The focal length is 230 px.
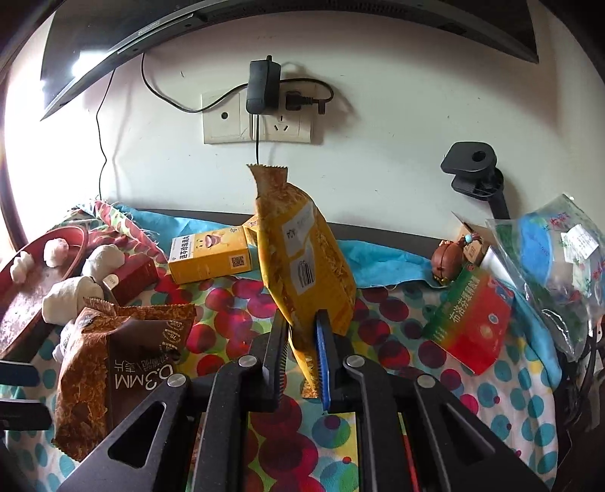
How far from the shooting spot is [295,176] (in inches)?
12.84

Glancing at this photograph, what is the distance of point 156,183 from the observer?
1.209ft

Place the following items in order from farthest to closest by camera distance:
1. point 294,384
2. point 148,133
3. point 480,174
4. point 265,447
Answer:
point 148,133 → point 480,174 → point 294,384 → point 265,447

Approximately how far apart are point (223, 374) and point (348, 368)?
0.044 metres

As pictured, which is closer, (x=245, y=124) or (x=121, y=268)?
(x=121, y=268)

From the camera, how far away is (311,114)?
0.868 feet

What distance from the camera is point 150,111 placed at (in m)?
0.288

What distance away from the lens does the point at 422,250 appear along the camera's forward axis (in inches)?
11.77

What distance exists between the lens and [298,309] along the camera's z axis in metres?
0.110

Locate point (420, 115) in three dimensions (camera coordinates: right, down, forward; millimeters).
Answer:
(159, -189, 240)

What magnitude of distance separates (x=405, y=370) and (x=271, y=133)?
31.6cm

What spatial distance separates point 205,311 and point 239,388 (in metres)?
0.149

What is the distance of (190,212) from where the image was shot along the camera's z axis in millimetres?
380

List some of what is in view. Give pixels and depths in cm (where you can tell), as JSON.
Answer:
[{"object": "yellow snack bag", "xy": [303, 264], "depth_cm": 11.7}, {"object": "brown snack bag", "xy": [114, 375]}]

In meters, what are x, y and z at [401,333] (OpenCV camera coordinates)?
(0.087, 0.067, 0.183)

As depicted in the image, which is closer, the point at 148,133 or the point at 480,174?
the point at 480,174

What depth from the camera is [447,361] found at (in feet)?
0.506

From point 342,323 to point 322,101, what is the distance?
0.251m
